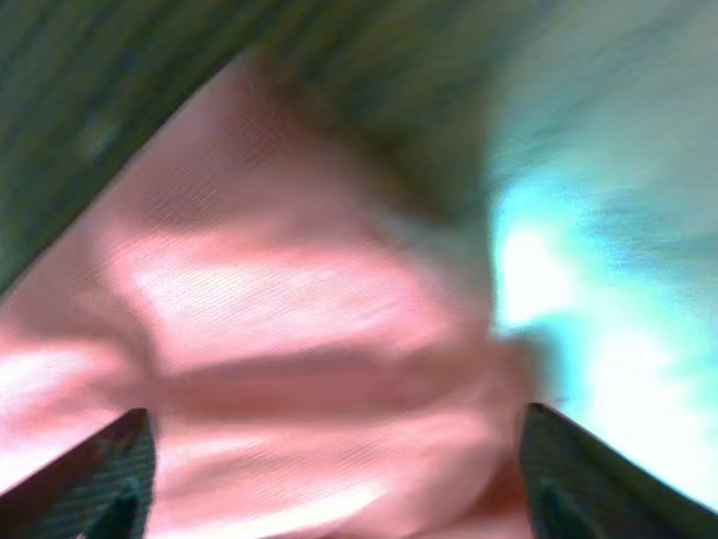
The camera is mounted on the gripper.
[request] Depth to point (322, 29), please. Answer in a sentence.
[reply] In camera coordinates, point (322, 29) has a depth of 0.071 m.
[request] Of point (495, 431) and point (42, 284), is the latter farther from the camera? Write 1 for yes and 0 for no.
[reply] 0
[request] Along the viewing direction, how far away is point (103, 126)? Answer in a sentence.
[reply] From the viewpoint of this photo, point (103, 126) is 0.076 m away.
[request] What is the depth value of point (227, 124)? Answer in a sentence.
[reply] The distance from the camera to point (227, 124) is 0.077 m.
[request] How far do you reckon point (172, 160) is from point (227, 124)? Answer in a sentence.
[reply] The distance of point (172, 160) from point (227, 124) is about 0.011 m.
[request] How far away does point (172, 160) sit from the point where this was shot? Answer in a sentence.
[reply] The depth of point (172, 160) is 0.080 m.
